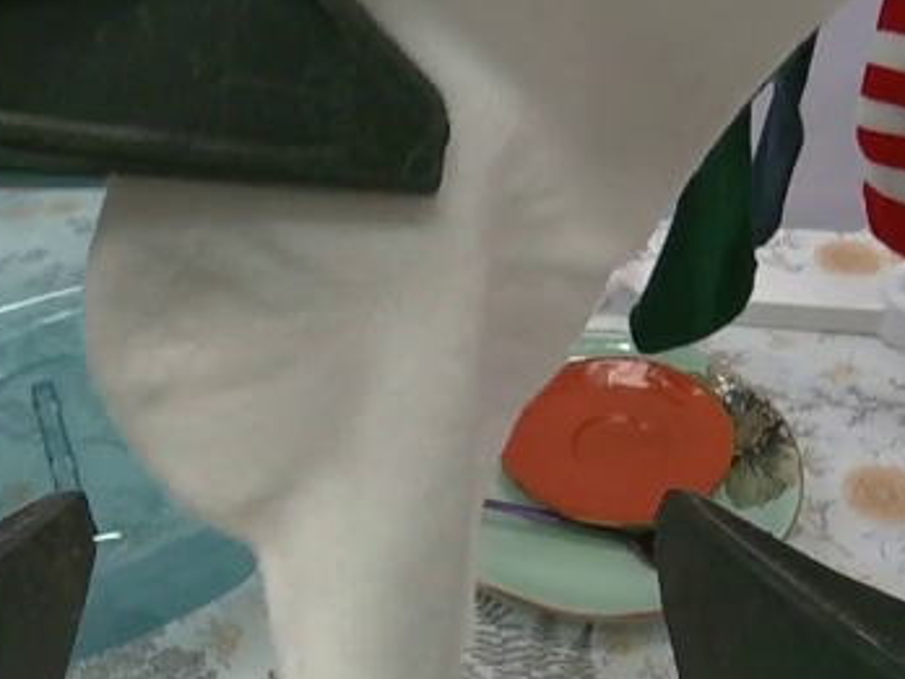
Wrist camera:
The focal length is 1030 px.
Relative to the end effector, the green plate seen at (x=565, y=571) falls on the right.
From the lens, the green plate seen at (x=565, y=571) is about 480mm away.
